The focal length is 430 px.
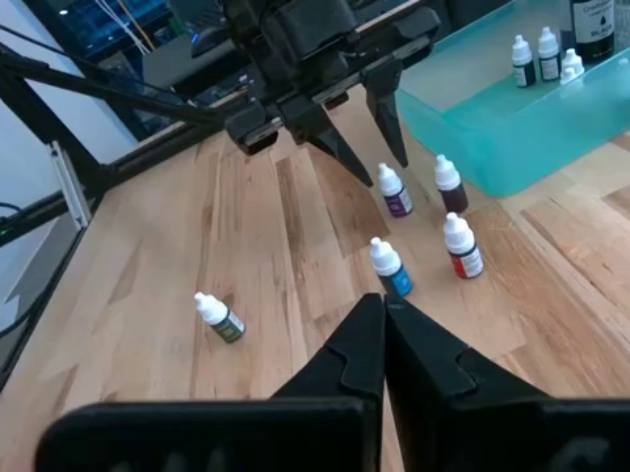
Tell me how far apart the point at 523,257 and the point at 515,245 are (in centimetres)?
1.2

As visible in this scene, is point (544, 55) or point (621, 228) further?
point (544, 55)

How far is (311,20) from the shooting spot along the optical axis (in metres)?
0.27

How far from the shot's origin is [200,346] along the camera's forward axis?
1.141ft

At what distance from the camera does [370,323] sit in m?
0.08

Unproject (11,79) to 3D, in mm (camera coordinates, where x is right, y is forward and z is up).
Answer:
(-430, 632, 223)

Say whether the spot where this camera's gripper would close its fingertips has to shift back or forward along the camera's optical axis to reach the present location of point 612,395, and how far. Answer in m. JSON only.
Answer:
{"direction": "forward", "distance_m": 0.078}

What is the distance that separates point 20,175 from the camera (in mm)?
2731

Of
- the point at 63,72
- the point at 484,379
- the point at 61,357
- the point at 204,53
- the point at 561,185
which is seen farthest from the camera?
the point at 204,53

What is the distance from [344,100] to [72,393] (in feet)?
1.12

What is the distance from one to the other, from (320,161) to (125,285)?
256 mm

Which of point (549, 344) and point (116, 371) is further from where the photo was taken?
point (116, 371)

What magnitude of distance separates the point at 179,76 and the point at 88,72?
0.26 m

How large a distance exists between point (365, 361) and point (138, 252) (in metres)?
0.51

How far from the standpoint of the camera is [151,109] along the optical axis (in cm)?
70.8

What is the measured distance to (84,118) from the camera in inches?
104.02

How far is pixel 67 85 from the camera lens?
25.81 inches

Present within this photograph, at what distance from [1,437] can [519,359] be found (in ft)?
1.38

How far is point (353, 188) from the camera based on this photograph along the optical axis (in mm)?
419

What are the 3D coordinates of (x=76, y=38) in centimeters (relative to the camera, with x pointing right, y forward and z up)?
(-177.9, 330.4, 148.1)

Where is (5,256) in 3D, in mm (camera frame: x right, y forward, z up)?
(-1866, 2699, -123)

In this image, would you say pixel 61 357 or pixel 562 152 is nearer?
pixel 562 152

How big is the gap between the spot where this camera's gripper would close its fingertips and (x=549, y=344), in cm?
15.8

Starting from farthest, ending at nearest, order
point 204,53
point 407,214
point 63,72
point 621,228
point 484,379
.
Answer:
point 204,53 → point 63,72 → point 407,214 → point 621,228 → point 484,379

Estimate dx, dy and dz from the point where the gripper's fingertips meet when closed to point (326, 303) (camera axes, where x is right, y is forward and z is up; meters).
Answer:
(-0.010, 0.211, -0.032)

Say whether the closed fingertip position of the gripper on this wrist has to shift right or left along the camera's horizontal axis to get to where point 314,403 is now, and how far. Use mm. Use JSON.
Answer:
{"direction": "left", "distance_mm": 19}

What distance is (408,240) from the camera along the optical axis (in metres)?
0.33
